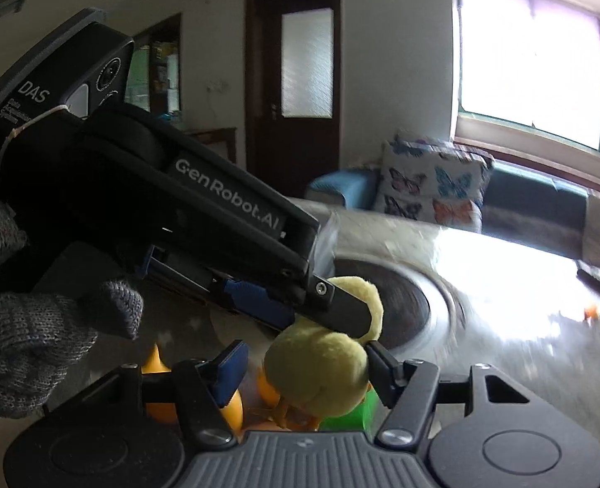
In the comparison between the plush duck located at (318, 375) and point (325, 153), the closer to the camera is the plush duck located at (318, 375).
Looking through the camera, point (420, 371) is about 0.08 metres away.
Measured from the camera, point (189, 60) is 2.49 metres away.
Point (204, 29) appears at a camera distance of 2.30 metres.
The photo places point (154, 480) at a depth of 0.04 metres.
The plush duck located at (318, 375) and point (464, 93) are 2.75 metres apart.
From the look of it, point (464, 93) is 2.10 metres from the camera.
